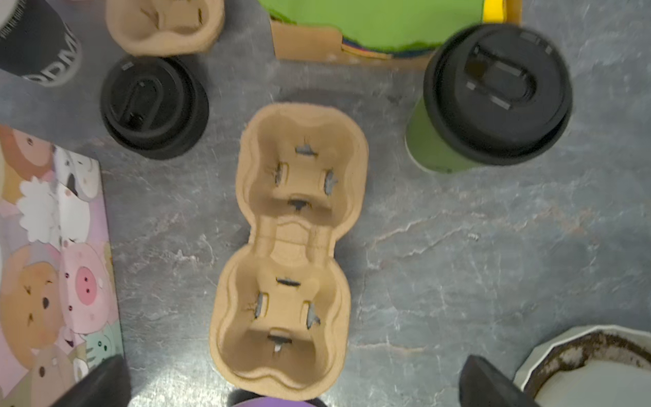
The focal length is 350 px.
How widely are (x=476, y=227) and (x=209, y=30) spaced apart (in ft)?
0.944

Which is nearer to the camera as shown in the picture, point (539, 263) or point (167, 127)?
point (167, 127)

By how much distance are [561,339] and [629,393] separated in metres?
0.055

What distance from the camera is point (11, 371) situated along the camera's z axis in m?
0.187

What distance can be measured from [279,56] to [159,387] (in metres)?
0.305

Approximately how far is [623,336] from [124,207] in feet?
1.467

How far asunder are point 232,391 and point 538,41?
33.4cm

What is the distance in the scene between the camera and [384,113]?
0.338 metres

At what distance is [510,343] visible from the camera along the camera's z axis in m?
0.320

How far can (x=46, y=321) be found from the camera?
0.222m

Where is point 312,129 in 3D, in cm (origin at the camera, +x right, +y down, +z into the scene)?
(-1.2, -6.0, 29.4)

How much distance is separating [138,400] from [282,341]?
0.136 metres

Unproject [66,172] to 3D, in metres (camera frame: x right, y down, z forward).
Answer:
(-0.215, -0.024, 0.266)

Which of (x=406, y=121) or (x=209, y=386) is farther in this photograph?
(x=406, y=121)

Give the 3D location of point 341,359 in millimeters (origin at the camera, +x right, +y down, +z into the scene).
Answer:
(10, 108, 268)

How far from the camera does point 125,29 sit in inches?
11.27

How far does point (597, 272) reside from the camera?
33.0 cm

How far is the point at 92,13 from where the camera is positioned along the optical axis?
33.4cm

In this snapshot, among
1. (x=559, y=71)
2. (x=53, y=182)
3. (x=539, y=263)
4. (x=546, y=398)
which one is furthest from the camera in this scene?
(x=539, y=263)

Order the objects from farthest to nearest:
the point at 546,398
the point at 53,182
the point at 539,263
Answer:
the point at 539,263 → the point at 546,398 → the point at 53,182

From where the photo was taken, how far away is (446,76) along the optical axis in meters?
0.221

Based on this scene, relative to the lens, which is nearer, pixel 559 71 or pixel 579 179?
pixel 559 71

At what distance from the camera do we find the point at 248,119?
0.331m
